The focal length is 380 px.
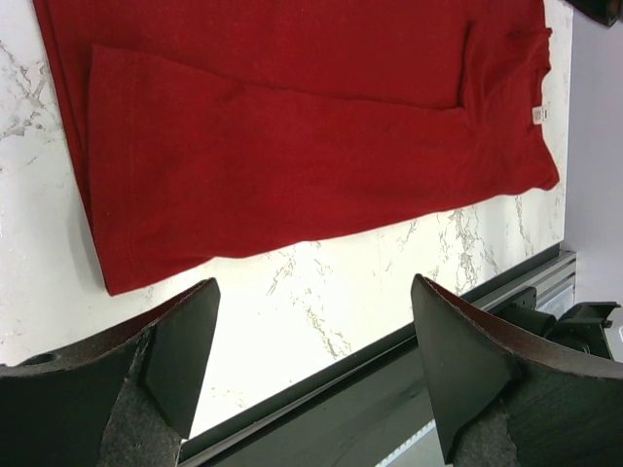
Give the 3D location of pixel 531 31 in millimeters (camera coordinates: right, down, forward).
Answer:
(308, -293, 542)

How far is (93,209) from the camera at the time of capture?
0.23m

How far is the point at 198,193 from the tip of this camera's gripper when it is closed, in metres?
0.15

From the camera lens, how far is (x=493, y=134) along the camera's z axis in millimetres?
506

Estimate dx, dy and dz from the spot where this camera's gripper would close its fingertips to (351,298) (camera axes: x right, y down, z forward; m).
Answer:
(0.037, 0.045, 0.238)

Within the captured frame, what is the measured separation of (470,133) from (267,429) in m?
0.40

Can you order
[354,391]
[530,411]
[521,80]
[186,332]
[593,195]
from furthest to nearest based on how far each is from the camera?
1. [593,195]
2. [521,80]
3. [354,391]
4. [186,332]
5. [530,411]

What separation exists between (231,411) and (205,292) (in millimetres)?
228

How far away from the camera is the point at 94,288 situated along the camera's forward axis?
9.51 inches

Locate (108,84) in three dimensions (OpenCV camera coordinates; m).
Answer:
(-0.124, -0.090, 0.224)

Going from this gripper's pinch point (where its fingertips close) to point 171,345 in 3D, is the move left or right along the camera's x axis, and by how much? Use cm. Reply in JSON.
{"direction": "left", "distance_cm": 3.6}

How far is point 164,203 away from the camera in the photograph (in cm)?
25.3

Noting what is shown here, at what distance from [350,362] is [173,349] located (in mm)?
327

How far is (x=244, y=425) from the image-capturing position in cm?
33.0

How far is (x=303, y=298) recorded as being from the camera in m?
0.35

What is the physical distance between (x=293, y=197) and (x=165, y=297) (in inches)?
4.94

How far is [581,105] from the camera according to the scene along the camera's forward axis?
0.70 meters

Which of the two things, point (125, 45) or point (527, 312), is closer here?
point (125, 45)

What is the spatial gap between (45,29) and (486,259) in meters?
0.54

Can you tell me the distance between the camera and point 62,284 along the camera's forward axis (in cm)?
23.0

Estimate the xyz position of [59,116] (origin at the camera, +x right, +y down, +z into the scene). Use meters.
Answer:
(-0.150, -0.069, 0.220)

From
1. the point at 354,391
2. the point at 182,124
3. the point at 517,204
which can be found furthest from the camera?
the point at 517,204

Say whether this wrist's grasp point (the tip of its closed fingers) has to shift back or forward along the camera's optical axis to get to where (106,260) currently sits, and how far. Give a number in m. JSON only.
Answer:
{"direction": "forward", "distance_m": 0.086}

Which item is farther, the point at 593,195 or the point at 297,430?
the point at 593,195

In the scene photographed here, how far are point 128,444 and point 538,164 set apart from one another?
0.65 metres

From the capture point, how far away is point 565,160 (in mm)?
694

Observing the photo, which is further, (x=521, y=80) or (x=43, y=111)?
(x=521, y=80)
